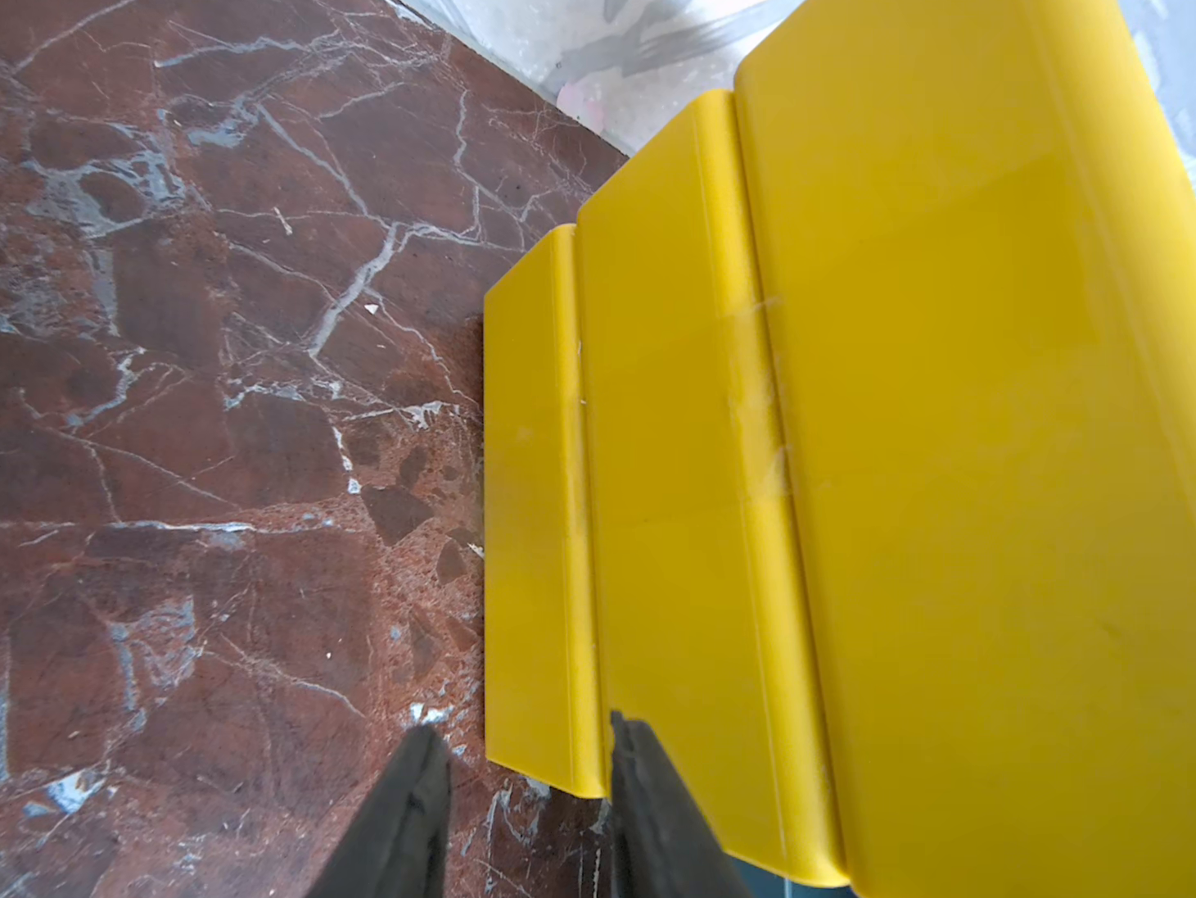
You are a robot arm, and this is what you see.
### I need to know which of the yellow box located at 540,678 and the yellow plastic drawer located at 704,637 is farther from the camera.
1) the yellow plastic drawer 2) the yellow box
2

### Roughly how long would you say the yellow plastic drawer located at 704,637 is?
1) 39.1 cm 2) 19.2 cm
2

